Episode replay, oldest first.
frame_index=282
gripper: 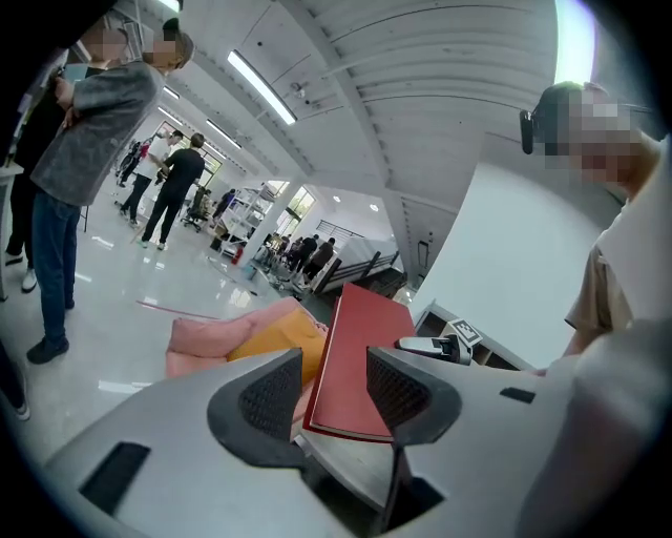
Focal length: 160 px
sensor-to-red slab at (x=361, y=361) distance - 0.7 ft.
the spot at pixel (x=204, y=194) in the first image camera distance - 10.7 ft.
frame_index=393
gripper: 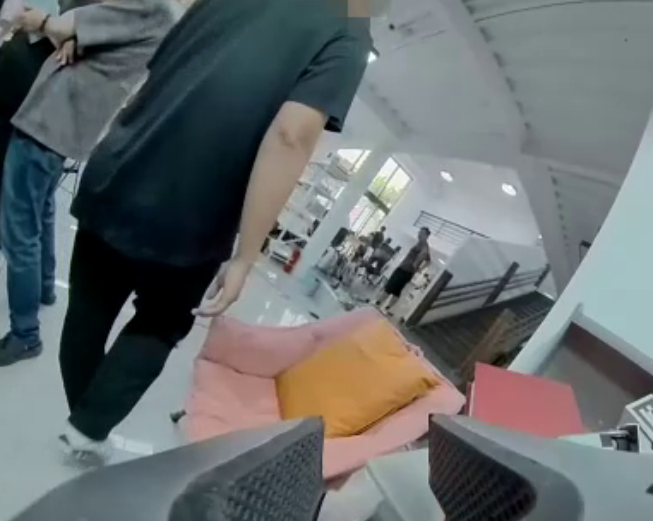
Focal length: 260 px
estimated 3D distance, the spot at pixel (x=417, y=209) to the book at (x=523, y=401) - 17.1 ft.
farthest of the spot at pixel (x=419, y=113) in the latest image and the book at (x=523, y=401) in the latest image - The spot at pixel (x=419, y=113) in the latest image.
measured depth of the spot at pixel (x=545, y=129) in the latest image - 5.5 ft.
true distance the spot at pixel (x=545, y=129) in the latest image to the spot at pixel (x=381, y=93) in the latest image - 7.2 ft.
